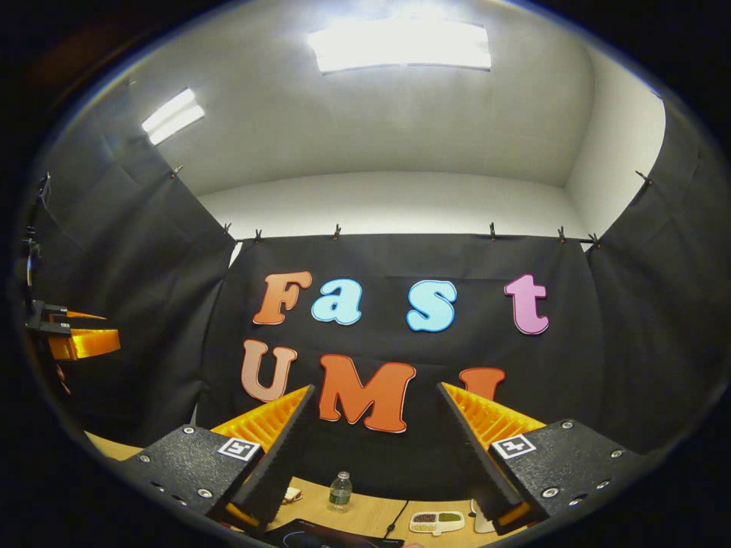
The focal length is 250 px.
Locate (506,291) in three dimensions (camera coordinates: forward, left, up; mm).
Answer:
(729, -463, -55)

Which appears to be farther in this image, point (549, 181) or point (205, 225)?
point (549, 181)

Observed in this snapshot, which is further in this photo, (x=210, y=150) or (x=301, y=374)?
(x=210, y=150)

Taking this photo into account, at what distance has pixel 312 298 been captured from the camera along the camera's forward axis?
3.027 feet

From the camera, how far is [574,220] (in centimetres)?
134.8

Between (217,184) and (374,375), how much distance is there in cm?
271.3

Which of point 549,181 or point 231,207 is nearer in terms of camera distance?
point 549,181

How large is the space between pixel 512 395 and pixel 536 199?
5.474ft

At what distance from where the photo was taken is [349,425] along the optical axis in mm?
641

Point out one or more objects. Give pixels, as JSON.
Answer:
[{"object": "induction cooktop", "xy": [313, 539]}, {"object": "water bottle", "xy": [340, 491]}, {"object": "small divided dish", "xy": [436, 522]}]

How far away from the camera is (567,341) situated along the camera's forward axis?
22.91 inches

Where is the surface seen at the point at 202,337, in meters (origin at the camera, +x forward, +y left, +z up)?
(0.903, 0.724, -0.296)

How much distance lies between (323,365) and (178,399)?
27.64 inches

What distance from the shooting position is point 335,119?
150.3 centimetres

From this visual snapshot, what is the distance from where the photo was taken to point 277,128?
5.196 feet

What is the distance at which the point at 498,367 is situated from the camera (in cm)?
61.7

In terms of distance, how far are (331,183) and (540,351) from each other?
6.531 ft

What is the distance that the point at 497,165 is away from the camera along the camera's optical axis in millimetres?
1627
